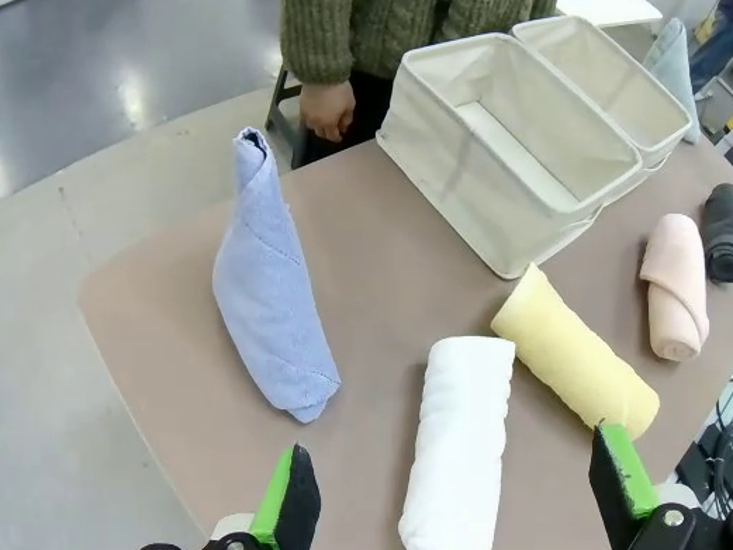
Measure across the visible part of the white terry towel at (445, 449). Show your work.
Real size ≈ 8.0 cm
Edge pixels: (415, 445), (500, 457)
Apparent size = √((500 − 415)² + (457 − 445)²) = 86 px
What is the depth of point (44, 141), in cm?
152.8
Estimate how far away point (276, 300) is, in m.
0.43
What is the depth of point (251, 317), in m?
0.44
